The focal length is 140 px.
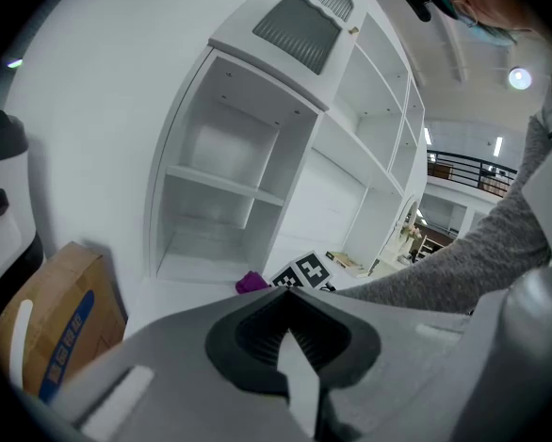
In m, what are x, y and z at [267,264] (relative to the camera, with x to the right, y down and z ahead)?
(-0.030, 0.160, 0.511)

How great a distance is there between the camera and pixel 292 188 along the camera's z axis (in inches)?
13.04

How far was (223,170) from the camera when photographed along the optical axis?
469mm

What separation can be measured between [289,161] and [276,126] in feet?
0.658

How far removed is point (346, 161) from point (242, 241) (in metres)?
0.565

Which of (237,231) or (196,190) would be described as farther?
(237,231)

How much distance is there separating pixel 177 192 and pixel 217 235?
0.226 metres

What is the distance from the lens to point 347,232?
89.5 centimetres

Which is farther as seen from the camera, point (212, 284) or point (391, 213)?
point (391, 213)

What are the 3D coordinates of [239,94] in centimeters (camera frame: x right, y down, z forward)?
(-10.3, -33.6, 29.8)

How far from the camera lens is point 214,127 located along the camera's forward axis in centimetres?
40.3

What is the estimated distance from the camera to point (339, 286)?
541 mm

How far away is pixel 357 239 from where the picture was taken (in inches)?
32.89

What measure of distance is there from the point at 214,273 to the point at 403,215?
1857mm

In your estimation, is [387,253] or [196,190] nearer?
[196,190]

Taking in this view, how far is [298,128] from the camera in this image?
1.154ft

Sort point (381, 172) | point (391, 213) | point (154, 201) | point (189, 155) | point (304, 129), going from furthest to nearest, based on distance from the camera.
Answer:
1. point (391, 213)
2. point (381, 172)
3. point (189, 155)
4. point (304, 129)
5. point (154, 201)

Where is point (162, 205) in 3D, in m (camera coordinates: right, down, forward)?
(-0.233, -0.029, 0.250)

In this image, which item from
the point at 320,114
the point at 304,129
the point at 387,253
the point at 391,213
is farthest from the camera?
the point at 387,253

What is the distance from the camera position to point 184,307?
246 mm

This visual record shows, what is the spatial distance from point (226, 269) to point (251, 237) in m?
0.132

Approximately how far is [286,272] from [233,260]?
0.280 m

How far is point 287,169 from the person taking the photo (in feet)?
1.169
